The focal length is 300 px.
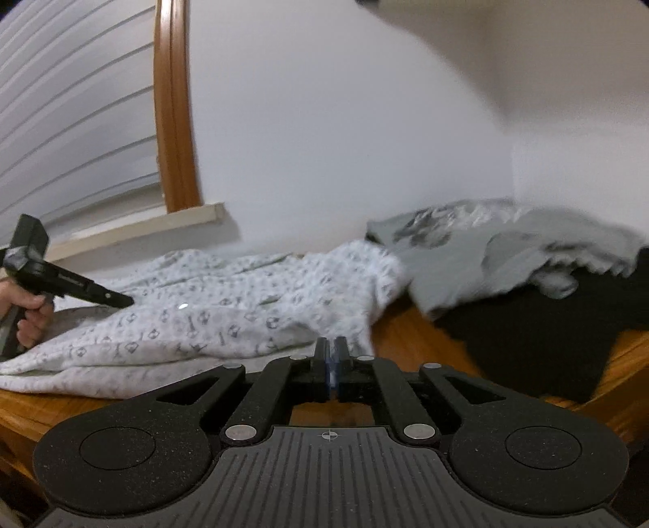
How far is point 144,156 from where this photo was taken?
0.529 m

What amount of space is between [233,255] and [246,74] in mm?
332

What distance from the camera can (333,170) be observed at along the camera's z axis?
0.488m

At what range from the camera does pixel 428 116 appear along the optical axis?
1.502ft

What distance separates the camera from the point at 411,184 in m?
0.494

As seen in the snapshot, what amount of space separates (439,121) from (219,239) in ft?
1.472

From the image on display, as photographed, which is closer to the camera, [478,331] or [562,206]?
[478,331]

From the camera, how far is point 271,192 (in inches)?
19.61

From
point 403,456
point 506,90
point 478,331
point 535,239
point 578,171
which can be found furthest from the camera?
point 506,90

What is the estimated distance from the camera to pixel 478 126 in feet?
1.503

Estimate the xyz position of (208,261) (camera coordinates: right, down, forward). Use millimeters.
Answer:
(-209, -25, 492)

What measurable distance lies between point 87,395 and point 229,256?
0.385 m

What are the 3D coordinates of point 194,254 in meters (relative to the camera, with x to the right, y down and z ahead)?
(-0.241, -0.038, 0.501)

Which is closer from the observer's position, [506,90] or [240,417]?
[240,417]

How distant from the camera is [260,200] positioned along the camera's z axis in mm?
501

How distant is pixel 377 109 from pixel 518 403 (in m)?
0.508

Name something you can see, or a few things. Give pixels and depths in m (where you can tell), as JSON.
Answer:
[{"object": "black garment", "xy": [527, 337], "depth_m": 0.141}, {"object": "grey printed T-shirt", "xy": [507, 248]}, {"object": "white wall", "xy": [345, 142], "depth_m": 0.475}, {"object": "window sill", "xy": [138, 232]}, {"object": "wooden table", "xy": [410, 345], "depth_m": 0.192}]

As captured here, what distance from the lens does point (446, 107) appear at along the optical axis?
451 mm
